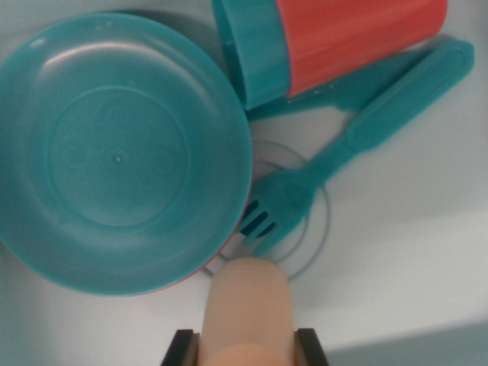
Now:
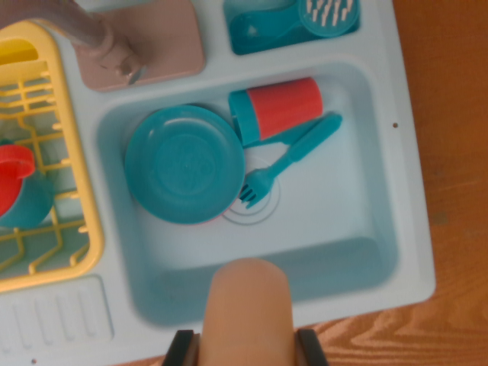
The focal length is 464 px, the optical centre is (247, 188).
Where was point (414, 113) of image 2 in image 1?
out of view
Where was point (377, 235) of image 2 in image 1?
out of view
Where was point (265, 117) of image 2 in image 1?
[307, 30]
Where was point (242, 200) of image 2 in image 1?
[247, 235]
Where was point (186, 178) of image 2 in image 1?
[118, 186]
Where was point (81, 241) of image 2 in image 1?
out of view
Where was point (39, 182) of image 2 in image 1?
out of view
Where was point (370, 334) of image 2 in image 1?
out of view
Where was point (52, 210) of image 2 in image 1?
out of view
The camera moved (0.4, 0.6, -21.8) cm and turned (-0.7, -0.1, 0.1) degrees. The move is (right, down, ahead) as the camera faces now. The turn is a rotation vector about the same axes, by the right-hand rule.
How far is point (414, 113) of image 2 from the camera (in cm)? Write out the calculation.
Match in image 1: out of view, so can't triangulate
Estimated depth ≈ 42.9 cm
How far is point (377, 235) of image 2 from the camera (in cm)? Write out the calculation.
Match in image 1: out of view, so can't triangulate
Estimated depth ≈ 38.8 cm
